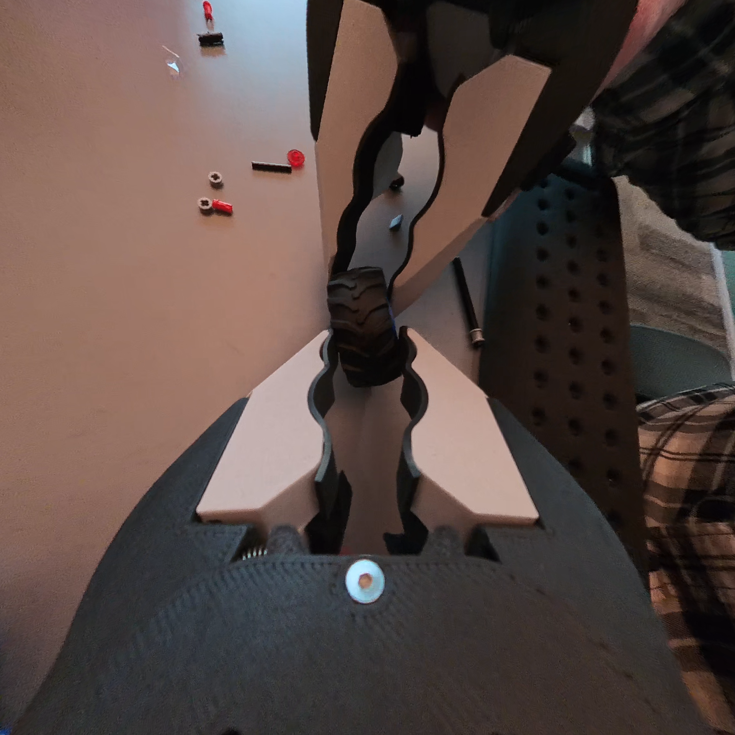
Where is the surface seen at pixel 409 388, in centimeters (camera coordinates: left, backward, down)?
(-1.5, -10.6, 0.7)

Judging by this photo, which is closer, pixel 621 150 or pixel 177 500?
pixel 177 500

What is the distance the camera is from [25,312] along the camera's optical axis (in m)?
0.142

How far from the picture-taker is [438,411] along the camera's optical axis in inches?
3.48

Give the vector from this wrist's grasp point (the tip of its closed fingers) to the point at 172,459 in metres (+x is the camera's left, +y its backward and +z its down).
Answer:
(0.089, 0.011, 0.058)

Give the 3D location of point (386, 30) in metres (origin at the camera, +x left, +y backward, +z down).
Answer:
(-0.006, -0.098, -0.108)

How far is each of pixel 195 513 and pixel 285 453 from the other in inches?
0.85

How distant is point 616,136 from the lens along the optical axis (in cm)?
18.8

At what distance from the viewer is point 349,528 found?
5.89 inches

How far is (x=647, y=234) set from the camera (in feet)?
4.772

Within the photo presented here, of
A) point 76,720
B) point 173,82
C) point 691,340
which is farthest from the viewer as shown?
point 691,340

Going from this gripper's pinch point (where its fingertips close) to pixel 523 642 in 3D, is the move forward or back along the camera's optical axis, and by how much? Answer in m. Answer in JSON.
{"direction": "back", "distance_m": 0.109}

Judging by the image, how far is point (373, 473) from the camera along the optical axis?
159 mm

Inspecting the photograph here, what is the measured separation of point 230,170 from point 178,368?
127 millimetres

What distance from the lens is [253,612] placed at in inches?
1.80

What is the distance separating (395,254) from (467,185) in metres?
0.093

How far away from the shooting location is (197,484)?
0.224 ft

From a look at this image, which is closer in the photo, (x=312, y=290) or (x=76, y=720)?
(x=76, y=720)

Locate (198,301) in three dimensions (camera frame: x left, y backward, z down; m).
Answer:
(0.089, -0.162, -0.035)

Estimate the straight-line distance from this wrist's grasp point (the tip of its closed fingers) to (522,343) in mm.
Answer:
94

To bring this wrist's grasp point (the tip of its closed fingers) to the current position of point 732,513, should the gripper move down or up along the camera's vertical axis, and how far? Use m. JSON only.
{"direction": "down", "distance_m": 0.091}

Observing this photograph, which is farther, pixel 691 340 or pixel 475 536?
pixel 691 340

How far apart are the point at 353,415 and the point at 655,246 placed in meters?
1.956

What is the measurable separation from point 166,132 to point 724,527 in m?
0.365

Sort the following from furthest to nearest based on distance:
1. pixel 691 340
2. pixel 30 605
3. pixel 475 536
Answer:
pixel 691 340 > pixel 30 605 > pixel 475 536

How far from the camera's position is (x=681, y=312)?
4.452 ft

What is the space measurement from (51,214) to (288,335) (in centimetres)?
13.2
